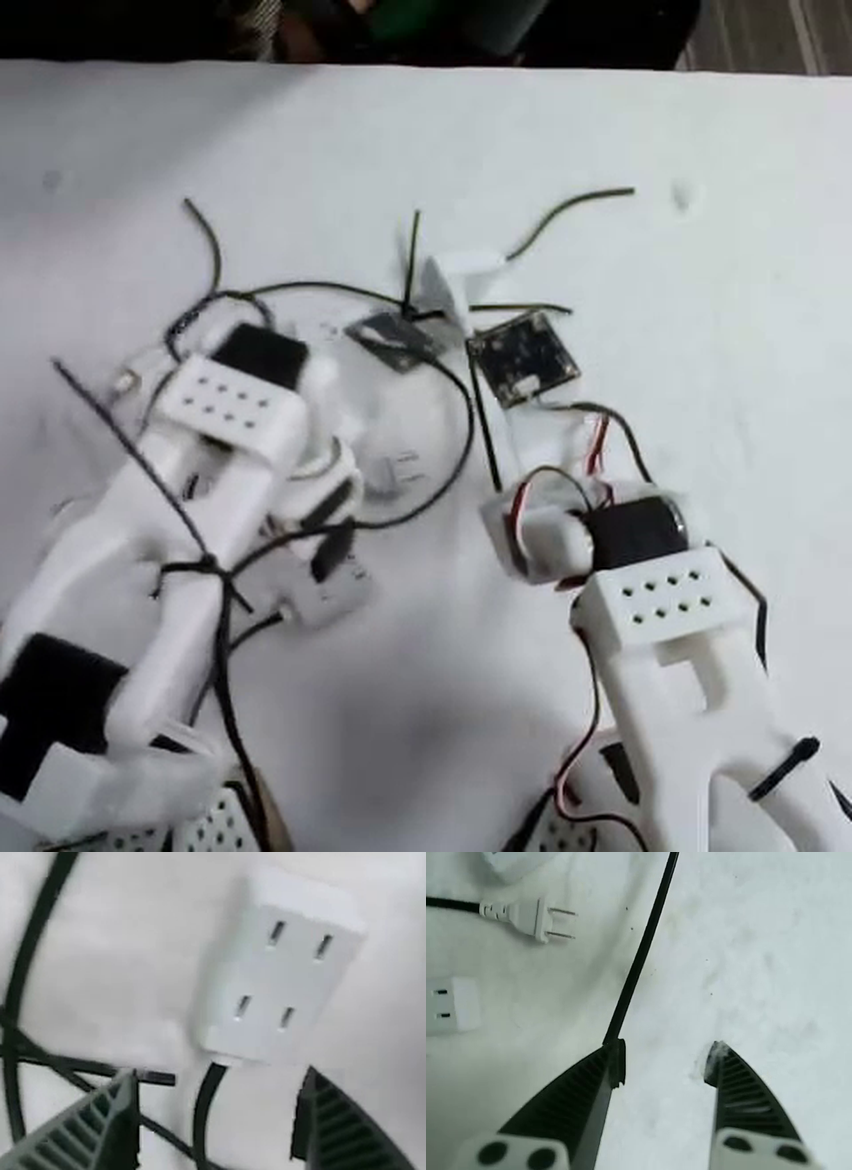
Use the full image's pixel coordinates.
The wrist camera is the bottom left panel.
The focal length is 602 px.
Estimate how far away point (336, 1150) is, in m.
0.101
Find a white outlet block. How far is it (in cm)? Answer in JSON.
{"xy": [275, 982], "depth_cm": 15.4}
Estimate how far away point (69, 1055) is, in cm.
17.4
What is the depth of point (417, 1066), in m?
0.181
